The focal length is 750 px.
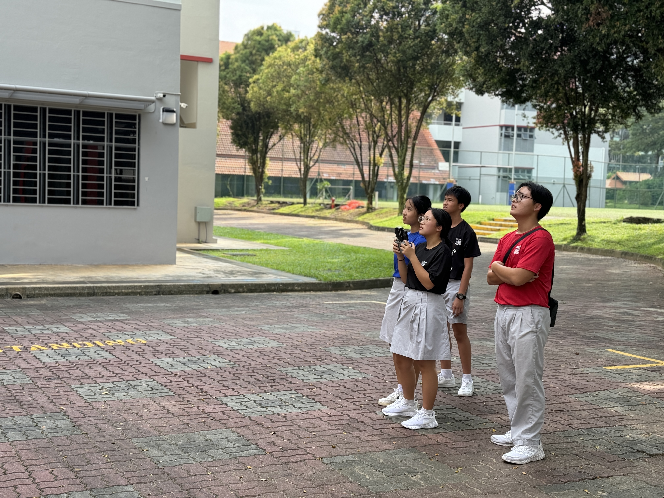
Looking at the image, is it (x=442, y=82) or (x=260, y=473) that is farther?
(x=442, y=82)

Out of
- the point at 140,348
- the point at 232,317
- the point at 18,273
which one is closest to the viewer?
the point at 140,348

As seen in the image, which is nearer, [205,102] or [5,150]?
[5,150]

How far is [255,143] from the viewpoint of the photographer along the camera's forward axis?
49469mm

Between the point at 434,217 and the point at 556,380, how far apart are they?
2.62 meters

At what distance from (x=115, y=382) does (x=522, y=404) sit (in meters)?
3.51

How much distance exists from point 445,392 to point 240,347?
8.29 feet

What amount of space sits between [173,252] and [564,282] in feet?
26.9

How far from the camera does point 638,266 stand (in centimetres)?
2017

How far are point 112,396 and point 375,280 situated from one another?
28.4 feet

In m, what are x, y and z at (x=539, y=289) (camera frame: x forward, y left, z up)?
(4.93, -1.36, -0.27)

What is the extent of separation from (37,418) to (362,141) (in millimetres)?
47131

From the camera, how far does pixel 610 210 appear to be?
1864 inches

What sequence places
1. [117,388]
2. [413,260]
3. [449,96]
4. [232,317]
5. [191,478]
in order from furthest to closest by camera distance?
[449,96], [232,317], [117,388], [413,260], [191,478]

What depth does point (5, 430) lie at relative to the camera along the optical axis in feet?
16.9

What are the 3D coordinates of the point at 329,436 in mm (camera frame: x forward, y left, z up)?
(5250, 14, -1310)

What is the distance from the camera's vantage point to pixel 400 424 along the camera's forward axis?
561 cm

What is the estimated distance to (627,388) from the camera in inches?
273

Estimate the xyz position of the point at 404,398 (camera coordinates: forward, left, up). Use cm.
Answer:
(577, -56, -115)

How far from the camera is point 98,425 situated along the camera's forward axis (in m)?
5.32

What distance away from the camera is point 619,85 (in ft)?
78.0

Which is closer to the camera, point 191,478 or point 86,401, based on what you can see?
point 191,478

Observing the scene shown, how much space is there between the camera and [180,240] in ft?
70.2
